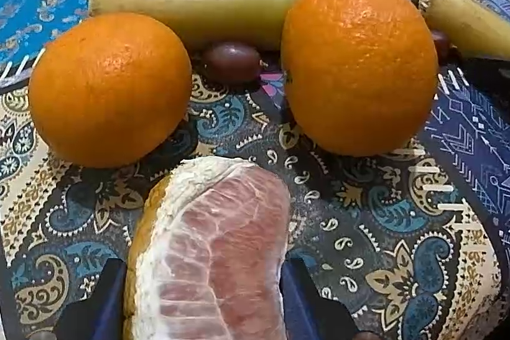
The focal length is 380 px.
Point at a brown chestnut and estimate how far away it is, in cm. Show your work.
Pixel: (230, 59)
Endpoints: (203, 63), (260, 63)
Span in pixels = 260 − 203 = 57 px
Physical span ≈ 2.5 cm
Distance = focal length × physical span / span in pixels = 380 × 2.5 / 57 = 16.7 cm
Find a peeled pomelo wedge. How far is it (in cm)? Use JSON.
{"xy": [214, 324], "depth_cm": 9.7}
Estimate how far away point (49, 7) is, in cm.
20.8
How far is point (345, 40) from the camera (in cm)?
10.3
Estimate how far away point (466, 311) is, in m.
0.11
